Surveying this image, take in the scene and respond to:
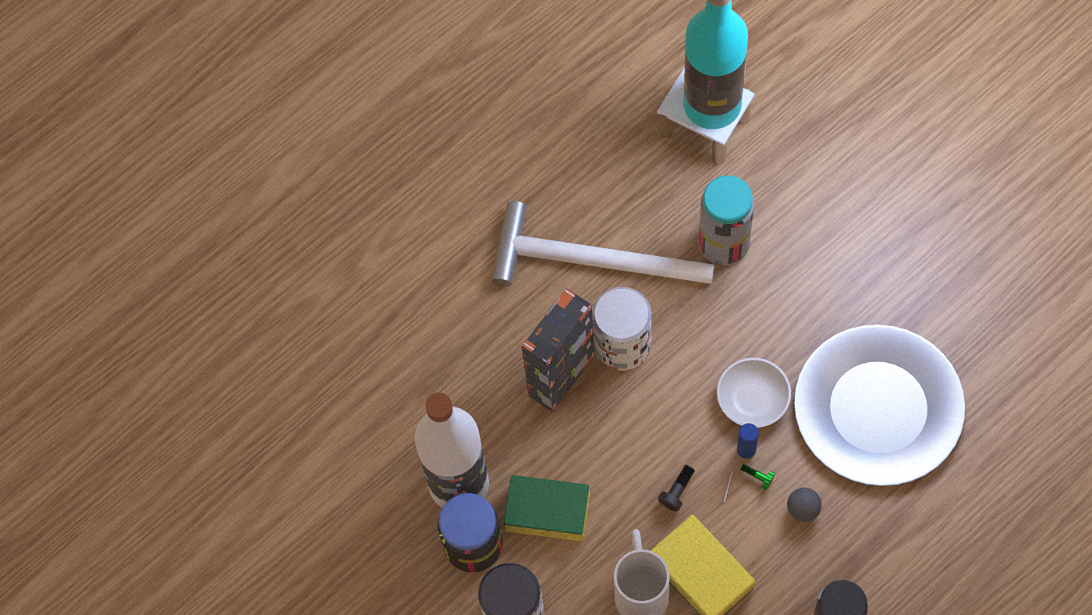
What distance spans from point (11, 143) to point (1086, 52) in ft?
4.735

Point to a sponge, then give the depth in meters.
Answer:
(547,508), 2.803 meters

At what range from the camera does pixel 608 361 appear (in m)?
2.882

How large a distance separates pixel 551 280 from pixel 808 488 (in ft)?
1.422

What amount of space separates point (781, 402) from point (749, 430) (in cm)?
9.2

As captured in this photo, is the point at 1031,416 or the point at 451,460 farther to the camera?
the point at 1031,416

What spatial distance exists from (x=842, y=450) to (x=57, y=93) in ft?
3.794

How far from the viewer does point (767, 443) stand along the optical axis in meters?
2.860

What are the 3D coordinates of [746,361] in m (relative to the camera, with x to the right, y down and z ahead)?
(0.253, 0.068, 2.877)

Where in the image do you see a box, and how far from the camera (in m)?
(558, 350), 2.730 m

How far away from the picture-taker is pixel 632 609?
2.723 m

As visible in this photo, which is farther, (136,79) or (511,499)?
(136,79)

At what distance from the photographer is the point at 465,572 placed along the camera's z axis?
110.82 inches

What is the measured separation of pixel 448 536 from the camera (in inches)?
106.97

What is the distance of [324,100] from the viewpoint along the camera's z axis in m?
3.060

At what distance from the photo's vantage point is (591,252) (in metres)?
2.936

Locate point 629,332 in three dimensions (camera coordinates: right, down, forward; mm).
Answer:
(103, 30, 2804)

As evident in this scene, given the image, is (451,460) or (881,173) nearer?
(451,460)

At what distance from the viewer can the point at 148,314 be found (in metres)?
2.958
